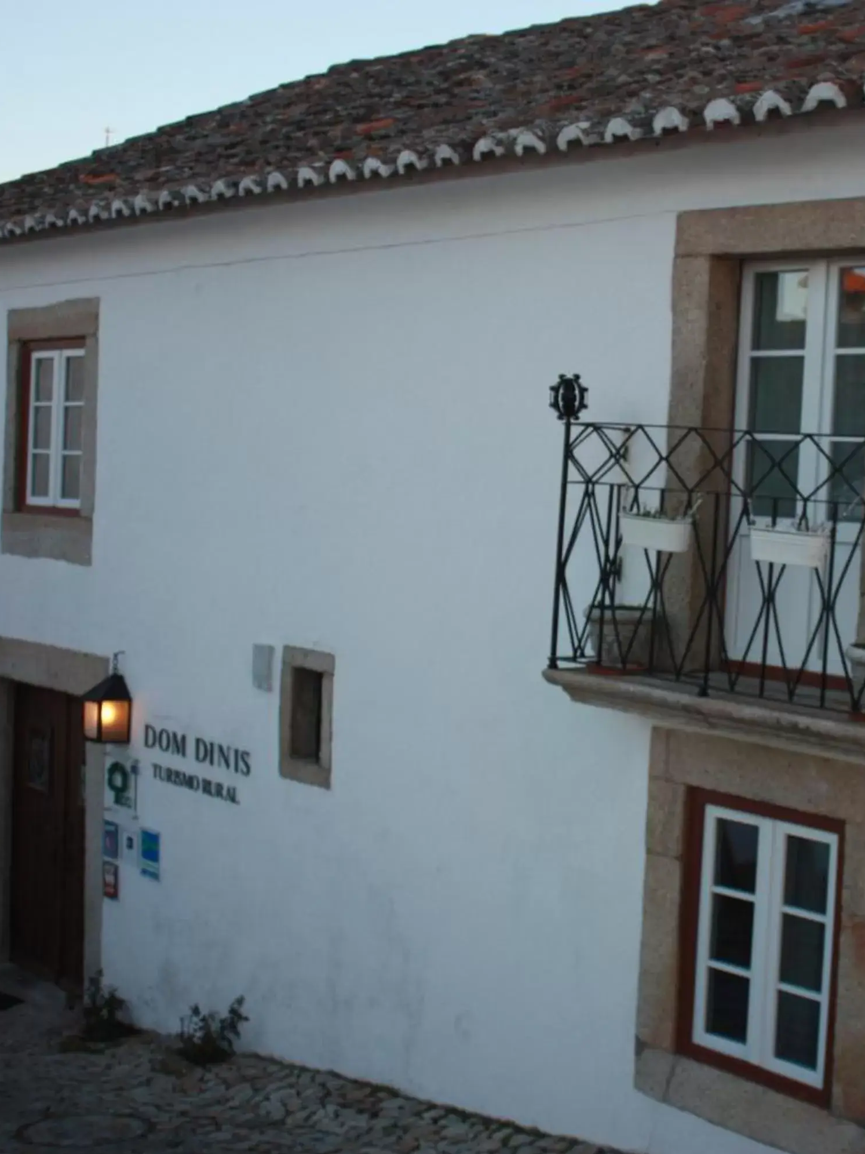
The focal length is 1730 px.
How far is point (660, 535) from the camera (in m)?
6.37
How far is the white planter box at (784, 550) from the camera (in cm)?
586.3
